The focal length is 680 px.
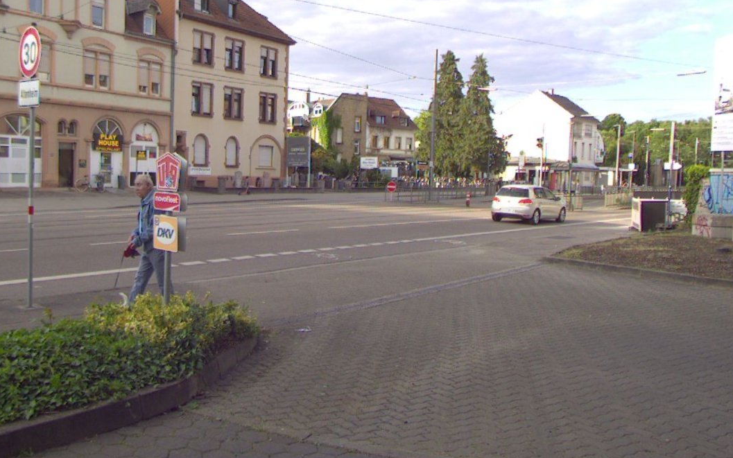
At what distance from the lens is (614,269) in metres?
12.7

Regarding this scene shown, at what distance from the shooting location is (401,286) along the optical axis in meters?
10.8

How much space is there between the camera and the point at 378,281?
11.2 metres

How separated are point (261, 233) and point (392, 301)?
352 inches

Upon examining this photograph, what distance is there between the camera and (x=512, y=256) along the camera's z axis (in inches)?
594

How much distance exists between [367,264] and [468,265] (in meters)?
1.91

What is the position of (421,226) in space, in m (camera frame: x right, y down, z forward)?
(1.67, -0.08, 22.33)

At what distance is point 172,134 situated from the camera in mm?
43293

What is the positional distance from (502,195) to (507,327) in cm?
1981

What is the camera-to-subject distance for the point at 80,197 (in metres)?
30.9

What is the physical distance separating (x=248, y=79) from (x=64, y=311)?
4356 centimetres

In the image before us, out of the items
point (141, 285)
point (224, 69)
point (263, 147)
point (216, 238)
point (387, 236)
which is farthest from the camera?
point (263, 147)

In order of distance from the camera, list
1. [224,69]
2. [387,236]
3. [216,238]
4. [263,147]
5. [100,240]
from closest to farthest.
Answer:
[100,240]
[216,238]
[387,236]
[224,69]
[263,147]

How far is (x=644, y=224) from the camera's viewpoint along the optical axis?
21.7 metres

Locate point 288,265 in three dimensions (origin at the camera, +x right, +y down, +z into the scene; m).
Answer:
(-1.50, 0.65, 12.83)

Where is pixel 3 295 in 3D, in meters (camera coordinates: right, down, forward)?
(-5.05, 0.91, 8.92)

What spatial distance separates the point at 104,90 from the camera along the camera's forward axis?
38.4m

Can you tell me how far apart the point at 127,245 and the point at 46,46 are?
32.8 meters

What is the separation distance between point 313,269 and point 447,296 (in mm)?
3170

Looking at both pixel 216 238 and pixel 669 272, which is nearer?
pixel 669 272

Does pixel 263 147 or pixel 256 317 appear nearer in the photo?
pixel 256 317

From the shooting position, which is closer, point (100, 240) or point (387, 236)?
point (100, 240)

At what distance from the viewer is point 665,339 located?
7.32m
